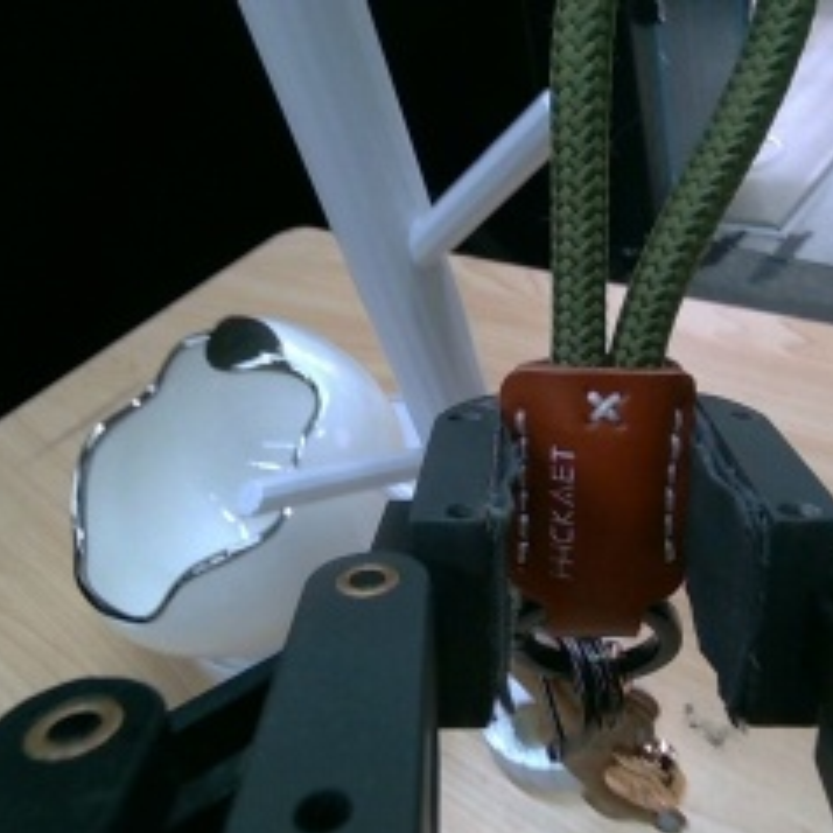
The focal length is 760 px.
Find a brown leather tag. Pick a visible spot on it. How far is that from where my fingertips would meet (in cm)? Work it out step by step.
Where the fingertips would meet: pixel (594, 463), depth ≈ 11.2 cm
Brown leather tag: pixel (600, 421), depth ≈ 8.9 cm
Ahead = object depth - fingertip depth = 8.9 - 11.2 = -2.3 cm
Right of the fingertips ≈ -0.1 cm
Down from the fingertips ≈ -0.6 cm
Total distance = √(ahead² + right² + down²) = √((-2.3)² + (-0.1)² + (-0.6)²) = 2.4 cm
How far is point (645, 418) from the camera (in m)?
0.090
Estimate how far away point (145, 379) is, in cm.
51.8
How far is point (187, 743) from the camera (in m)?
0.063
